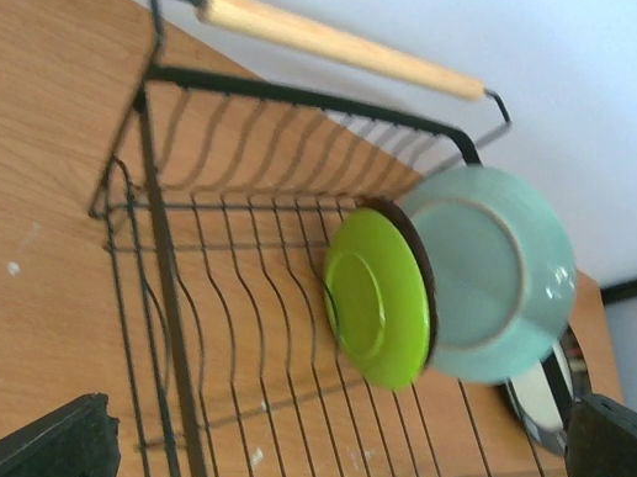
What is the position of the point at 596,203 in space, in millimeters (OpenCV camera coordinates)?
(398, -49, 671)

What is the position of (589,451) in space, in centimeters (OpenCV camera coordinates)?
(4.8, 3.8, 8.2)

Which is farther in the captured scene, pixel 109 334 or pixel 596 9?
pixel 596 9

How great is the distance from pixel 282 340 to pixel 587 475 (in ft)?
1.161

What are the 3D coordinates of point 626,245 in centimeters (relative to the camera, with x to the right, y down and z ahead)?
(50.3, 1.2, 76.2)

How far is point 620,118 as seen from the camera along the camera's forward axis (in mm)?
525

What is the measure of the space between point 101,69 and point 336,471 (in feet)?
1.303

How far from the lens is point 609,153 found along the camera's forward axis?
0.578 meters

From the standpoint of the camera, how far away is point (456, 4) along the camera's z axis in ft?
1.407

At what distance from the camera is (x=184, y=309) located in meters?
0.382

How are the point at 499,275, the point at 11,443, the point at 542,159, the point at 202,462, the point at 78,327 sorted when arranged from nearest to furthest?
1. the point at 11,443
2. the point at 202,462
3. the point at 78,327
4. the point at 499,275
5. the point at 542,159

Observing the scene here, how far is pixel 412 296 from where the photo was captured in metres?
0.342

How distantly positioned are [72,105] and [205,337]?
0.211 m

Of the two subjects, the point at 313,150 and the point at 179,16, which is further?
the point at 313,150

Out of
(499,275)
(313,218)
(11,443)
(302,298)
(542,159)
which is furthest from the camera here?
(542,159)

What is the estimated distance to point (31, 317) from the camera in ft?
1.038

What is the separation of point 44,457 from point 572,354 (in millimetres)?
750

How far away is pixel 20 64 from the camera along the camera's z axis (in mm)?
375

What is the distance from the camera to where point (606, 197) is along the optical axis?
0.657m

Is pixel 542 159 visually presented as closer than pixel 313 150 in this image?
No

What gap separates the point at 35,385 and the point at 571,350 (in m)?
0.672

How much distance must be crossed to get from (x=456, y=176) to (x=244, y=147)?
0.677 feet

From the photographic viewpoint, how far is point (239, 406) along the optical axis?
1.241 ft
